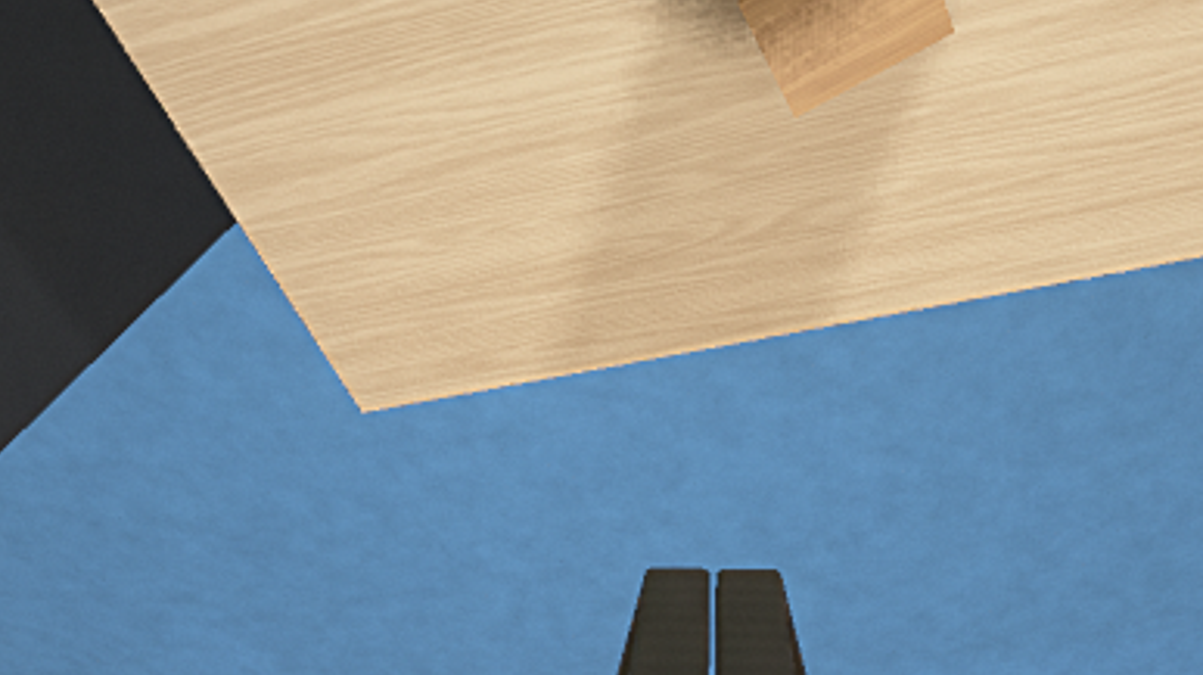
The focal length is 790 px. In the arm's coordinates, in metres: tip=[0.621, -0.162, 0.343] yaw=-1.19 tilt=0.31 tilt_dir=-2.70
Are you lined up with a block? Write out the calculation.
Block: pixel (847, 1)
Where the gripper would land: (708, 58)
Error right in the image: about 0.049 m
Error up in the image: about 0.032 m
Image right, in the arm's axes = (cos(yaw), sin(yaw)) = (cos(-1.19), sin(-1.19)) = (0.372, -0.928)
Image up, in the arm's axes = (-sin(yaw), cos(yaw)) = (0.928, 0.372)
Move = error right * image right + error up * image up = 0.049 * (0.372, -0.928) + 0.032 * (0.928, 0.372) = (0.048, -0.034) m
Target = tip + move = (0.621, -0.162) + (0.048, -0.034) = (0.669, -0.196) m
Length of the move = sqrt(0.048^2 + (-0.034)^2) = 0.059 m
Lined up (within 0.02 m)? 0.059 >= 0.02, so no
